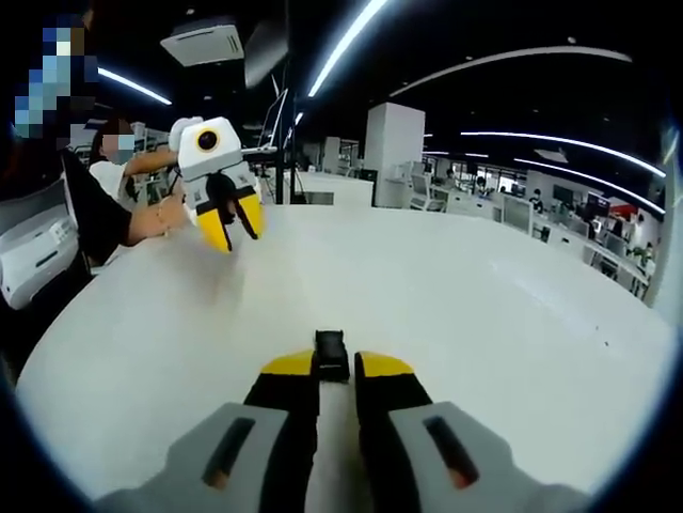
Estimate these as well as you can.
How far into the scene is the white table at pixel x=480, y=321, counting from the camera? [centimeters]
The depth is 18.9 cm.
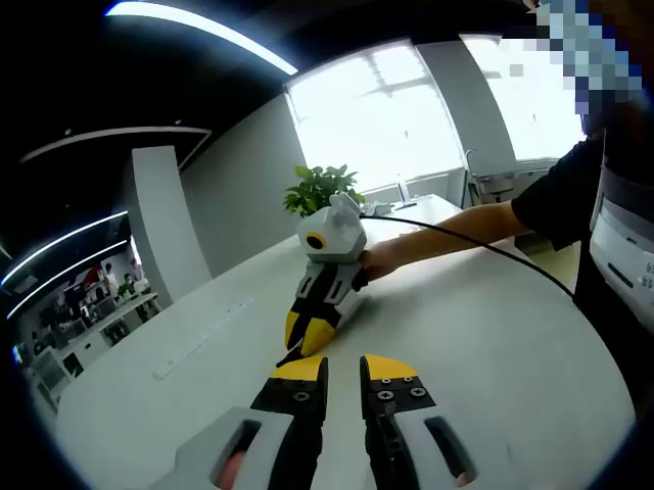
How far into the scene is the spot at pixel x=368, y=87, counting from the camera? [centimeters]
The depth is 183.3 cm.
